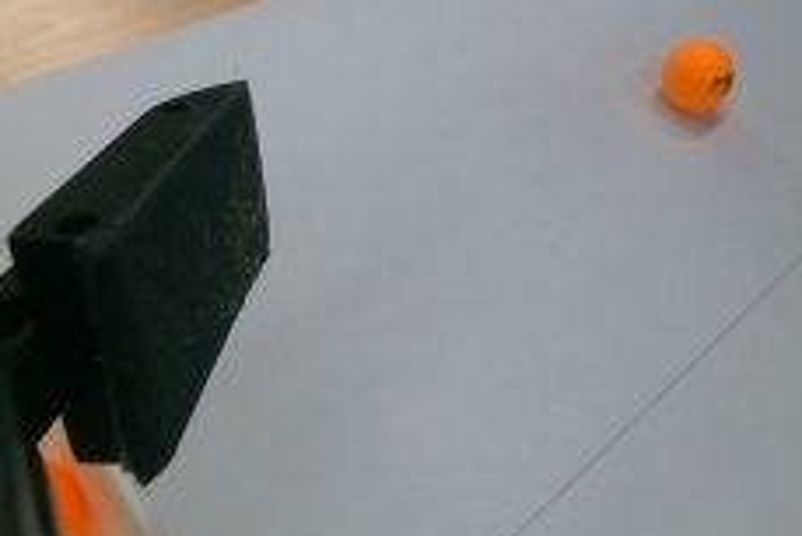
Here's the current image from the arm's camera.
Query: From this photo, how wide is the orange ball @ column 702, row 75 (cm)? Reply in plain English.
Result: About 3.7 cm, judging by the image.
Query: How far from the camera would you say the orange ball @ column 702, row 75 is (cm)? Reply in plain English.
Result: Approximately 40.9 cm.
